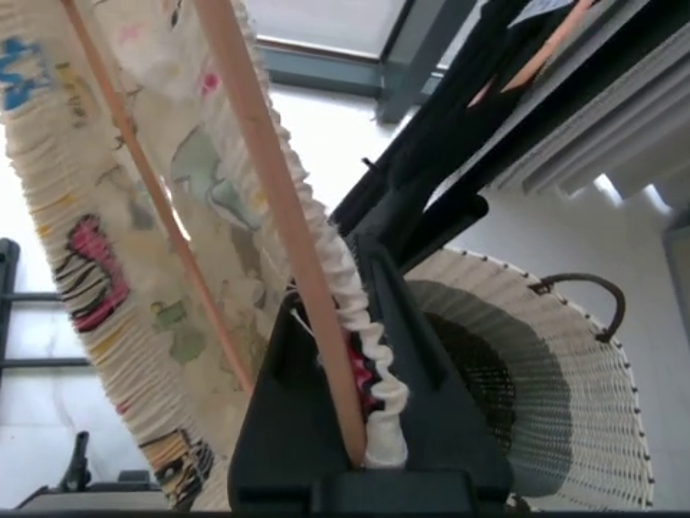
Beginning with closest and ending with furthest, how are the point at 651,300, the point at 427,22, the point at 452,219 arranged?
the point at 452,219
the point at 427,22
the point at 651,300

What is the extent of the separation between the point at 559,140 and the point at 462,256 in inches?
22.68

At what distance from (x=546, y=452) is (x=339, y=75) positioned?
3.472 feet

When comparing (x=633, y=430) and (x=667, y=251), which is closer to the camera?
(x=633, y=430)

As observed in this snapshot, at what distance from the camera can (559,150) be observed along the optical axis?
126.7 centimetres

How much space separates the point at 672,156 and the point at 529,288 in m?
0.83

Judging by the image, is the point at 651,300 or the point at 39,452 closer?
the point at 39,452

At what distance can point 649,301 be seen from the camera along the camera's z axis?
1.45m

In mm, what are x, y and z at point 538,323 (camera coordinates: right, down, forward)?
(369, 123, 932)

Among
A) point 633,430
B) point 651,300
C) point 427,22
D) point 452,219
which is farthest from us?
point 651,300

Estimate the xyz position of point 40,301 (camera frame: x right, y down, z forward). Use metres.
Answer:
(-0.698, 0.097, 0.996)

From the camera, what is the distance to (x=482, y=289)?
91.3cm

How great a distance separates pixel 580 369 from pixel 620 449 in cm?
14.7

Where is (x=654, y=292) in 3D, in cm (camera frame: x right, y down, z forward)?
(91.7, 10.1, 146.6)

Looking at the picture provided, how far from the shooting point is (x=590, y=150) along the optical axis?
1240 mm

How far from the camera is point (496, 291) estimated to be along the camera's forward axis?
2.948 feet

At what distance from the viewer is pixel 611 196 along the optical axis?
1.53 metres

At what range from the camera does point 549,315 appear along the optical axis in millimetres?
890

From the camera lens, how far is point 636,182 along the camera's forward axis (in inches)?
57.26

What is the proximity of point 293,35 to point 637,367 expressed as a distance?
133.7 centimetres

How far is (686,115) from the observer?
1.13 m

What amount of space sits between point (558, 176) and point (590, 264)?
0.944 ft

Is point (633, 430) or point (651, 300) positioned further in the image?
point (651, 300)
